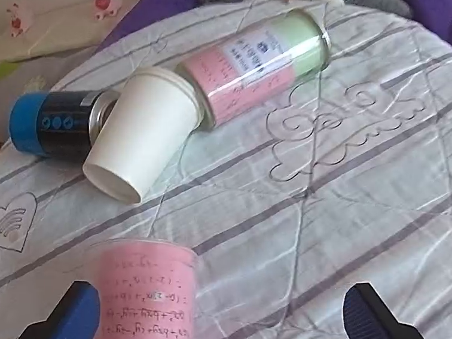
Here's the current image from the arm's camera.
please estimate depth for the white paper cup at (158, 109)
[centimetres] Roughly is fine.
28 centimetres
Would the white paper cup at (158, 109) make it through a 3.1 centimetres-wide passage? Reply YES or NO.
NO
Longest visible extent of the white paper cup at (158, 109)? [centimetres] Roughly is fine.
11 centimetres
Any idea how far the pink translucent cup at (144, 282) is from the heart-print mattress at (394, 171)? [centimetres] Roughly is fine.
20 centimetres
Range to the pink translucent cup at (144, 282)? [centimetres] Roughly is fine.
19 centimetres
